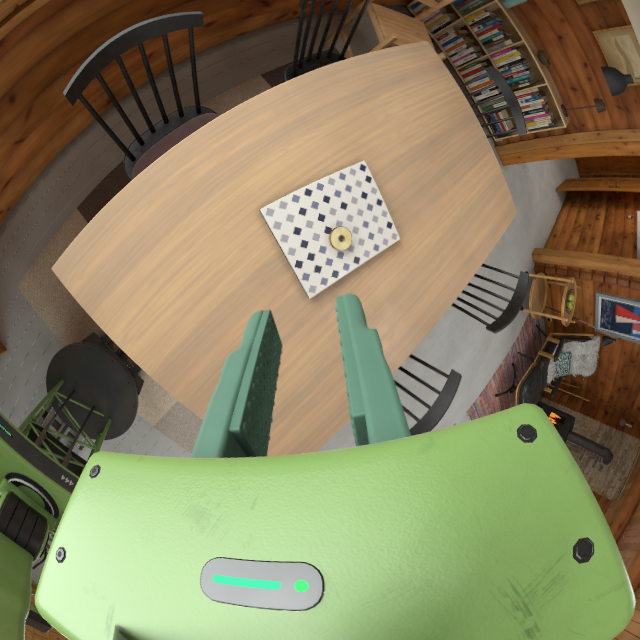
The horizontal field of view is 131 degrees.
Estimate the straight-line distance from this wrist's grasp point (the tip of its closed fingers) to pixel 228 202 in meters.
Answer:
0.56

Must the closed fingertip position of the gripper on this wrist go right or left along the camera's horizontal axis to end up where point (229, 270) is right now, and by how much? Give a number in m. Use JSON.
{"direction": "left", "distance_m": 0.208}

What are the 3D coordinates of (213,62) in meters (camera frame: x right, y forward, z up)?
(-0.596, 1.006, 1.441)

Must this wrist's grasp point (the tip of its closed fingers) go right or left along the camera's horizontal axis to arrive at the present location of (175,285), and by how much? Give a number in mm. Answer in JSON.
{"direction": "left", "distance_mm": 329}

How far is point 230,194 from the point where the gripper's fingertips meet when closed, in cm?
57.0

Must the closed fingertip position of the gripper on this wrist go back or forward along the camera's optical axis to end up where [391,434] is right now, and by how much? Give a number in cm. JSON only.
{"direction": "back", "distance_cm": 8.7}

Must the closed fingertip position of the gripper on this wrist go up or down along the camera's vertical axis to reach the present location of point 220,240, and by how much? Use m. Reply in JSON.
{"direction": "up", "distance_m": 0.180}

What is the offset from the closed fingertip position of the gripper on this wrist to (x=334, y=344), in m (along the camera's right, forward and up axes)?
(0.048, 0.645, -0.075)

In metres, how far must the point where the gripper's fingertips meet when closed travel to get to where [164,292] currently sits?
0.56

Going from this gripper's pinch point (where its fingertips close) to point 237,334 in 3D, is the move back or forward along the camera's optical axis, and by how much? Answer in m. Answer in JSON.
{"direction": "forward", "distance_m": 0.525}

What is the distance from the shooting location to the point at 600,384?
2580 mm

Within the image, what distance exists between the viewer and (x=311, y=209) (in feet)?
2.19

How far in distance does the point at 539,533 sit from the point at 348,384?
2.42 inches

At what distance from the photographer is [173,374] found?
621 millimetres

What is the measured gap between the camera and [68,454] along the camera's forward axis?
609mm

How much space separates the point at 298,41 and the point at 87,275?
3.281 feet

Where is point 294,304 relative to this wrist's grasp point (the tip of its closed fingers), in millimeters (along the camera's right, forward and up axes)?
(-59, 571, 34)

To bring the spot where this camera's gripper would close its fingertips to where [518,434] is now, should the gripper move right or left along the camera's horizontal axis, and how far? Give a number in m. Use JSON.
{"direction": "right", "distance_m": 0.042}

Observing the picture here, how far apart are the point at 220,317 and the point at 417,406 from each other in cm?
196.9

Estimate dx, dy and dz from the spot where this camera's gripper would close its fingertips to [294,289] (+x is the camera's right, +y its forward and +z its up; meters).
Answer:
(-0.059, 0.563, 0.072)
